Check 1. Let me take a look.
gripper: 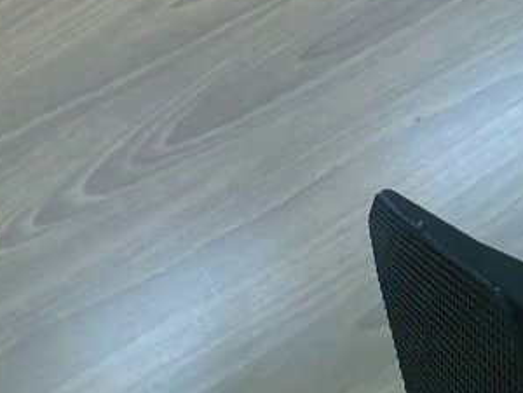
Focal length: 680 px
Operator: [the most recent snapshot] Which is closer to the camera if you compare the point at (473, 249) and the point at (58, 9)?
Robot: I'd say the point at (473, 249).
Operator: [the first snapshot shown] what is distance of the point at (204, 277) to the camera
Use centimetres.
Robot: That's 39.1 centimetres.
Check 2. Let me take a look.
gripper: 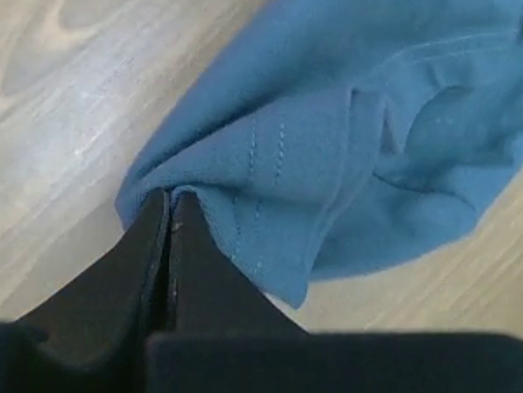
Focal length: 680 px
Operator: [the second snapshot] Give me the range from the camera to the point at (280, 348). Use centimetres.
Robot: Maybe 3.4 centimetres.
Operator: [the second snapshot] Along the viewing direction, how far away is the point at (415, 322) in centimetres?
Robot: Around 29.3 centimetres.
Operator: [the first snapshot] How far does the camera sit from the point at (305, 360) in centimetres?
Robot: Approximately 38.2 centimetres.
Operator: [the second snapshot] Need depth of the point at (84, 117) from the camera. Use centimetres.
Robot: 26.5 centimetres.
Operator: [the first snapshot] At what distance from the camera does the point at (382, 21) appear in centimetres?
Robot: Its depth is about 41.5 centimetres.
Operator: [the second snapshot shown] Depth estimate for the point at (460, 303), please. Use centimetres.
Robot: 29.4 centimetres, roughly.
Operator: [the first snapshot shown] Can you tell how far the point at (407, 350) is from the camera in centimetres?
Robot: Its depth is about 13.1 centimetres.
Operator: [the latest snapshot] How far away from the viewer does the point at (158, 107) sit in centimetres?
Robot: 26.7 centimetres.
